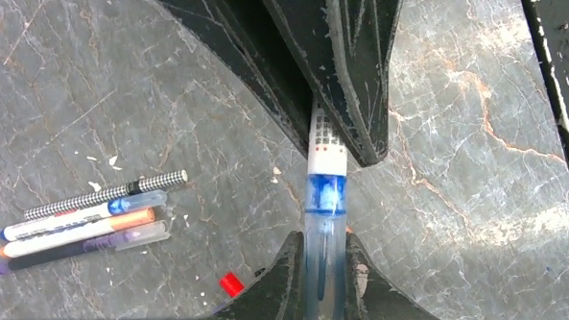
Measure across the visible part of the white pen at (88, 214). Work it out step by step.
Actual size ≈ 13.5 cm
Opposite edges: (0, 236), (166, 195)
Size in the image = √((166 - 0)² + (236 - 195)²) = 171 px
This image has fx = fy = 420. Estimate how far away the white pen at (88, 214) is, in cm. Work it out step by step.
Distance = focal length · actual size / size in the image = 420 · 13.5 / 171 = 33.2 cm
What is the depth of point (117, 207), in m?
0.308
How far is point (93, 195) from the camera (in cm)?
31.2
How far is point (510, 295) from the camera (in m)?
0.307
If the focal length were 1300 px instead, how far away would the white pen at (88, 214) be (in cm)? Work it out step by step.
Distance = focal length · actual size / size in the image = 1300 · 13.5 / 171 = 102.6 cm
